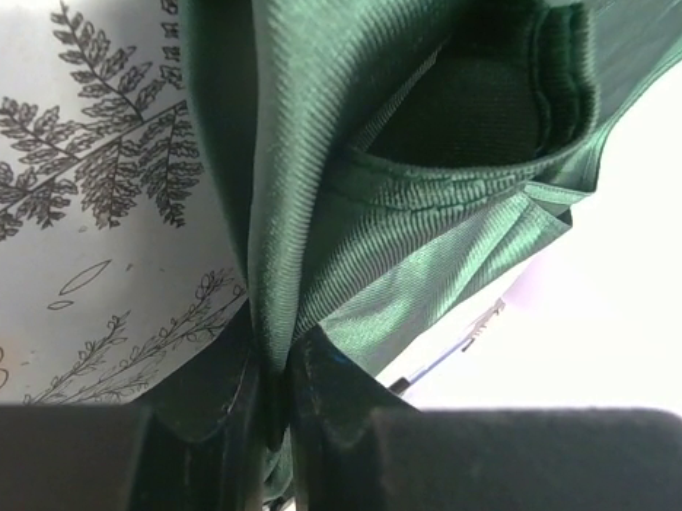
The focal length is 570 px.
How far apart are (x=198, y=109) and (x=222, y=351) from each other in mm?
43

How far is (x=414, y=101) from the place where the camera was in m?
0.126

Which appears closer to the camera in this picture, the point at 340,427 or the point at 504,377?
the point at 340,427

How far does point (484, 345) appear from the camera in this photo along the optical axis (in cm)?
72.0

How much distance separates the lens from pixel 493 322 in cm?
69.9

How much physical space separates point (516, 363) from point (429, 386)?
0.410ft

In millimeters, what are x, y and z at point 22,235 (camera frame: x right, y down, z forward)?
(-43, -3, 73)

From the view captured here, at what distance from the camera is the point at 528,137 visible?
122 mm

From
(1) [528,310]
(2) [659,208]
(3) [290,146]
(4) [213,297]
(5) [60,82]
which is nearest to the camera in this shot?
(5) [60,82]

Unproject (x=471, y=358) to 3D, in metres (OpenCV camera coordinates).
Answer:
(0.161, 0.129, 0.737)

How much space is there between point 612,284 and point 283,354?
1.817 feet

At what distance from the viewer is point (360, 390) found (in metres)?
0.086

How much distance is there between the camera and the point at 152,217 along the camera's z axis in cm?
9.2

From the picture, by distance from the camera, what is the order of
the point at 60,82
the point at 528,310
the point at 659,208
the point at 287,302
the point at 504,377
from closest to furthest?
the point at 60,82 < the point at 287,302 < the point at 659,208 < the point at 528,310 < the point at 504,377

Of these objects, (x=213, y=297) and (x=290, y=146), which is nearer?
(x=290, y=146)

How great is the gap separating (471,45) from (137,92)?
0.075 meters

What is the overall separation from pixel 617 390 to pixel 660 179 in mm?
230

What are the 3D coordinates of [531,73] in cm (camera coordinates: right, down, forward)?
(3.8, -3.7, 11.8)

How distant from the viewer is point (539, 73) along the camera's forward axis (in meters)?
0.117

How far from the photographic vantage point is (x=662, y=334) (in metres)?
0.580

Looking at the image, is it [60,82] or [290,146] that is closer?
[60,82]

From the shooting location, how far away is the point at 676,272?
21.80 inches

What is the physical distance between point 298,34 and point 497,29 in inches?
2.40
